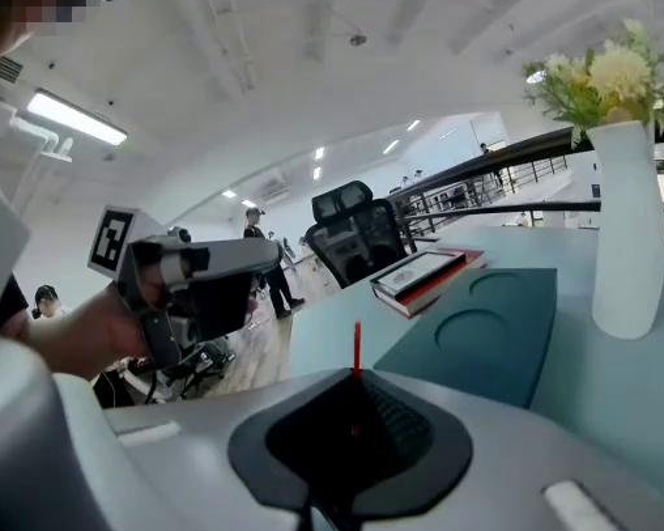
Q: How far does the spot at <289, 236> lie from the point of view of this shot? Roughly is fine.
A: about 520 cm
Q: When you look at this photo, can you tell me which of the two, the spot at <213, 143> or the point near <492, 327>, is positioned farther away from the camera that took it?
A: the spot at <213, 143>
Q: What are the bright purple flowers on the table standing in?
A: The flowers are pale yellow and white with greenery, not bright purple, and they stand in a white vase.
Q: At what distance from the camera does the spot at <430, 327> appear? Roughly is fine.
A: about 22 cm
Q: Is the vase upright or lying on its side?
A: The vase is standing upright.
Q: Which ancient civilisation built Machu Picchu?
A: Machu Picchu was built by the Inca in the fifteenth century.
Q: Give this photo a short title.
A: Gripper's view of an office table
